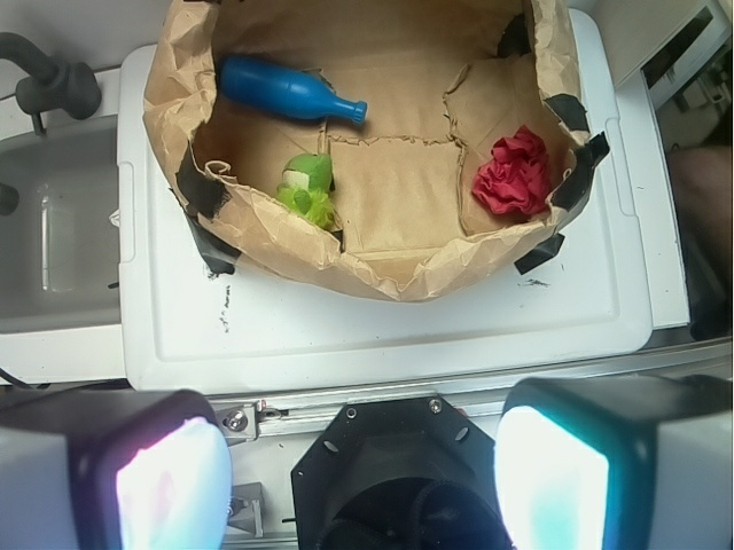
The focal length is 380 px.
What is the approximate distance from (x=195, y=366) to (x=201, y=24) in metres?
0.23

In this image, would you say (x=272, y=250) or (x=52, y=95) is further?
(x=52, y=95)

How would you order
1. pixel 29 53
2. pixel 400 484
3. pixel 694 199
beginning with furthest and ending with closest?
pixel 694 199 > pixel 29 53 > pixel 400 484

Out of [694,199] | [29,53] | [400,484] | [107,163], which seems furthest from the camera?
[694,199]

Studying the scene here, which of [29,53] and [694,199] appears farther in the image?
[694,199]

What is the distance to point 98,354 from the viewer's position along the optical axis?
1.000 feet

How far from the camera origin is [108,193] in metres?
0.33

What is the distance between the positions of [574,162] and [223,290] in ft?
0.80

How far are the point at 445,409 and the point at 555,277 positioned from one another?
0.13 m

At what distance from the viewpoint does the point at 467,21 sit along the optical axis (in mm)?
281

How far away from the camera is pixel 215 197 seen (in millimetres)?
174

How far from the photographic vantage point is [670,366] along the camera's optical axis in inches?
11.11

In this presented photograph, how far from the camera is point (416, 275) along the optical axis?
0.16 metres

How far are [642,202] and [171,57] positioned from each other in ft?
1.15

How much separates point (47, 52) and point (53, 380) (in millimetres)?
282

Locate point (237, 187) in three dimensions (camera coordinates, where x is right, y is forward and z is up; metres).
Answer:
(-0.050, 0.169, 0.042)

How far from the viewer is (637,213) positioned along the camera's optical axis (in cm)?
29.0

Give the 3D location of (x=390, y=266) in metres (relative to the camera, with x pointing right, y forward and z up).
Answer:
(0.031, 0.285, 0.011)

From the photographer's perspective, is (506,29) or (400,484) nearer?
(400,484)

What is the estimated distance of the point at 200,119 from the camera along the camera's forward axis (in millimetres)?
187

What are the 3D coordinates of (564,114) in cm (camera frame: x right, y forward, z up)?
(10.4, 17.5, 8.0)

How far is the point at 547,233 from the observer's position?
0.17 meters

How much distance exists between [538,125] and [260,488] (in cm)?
35.3
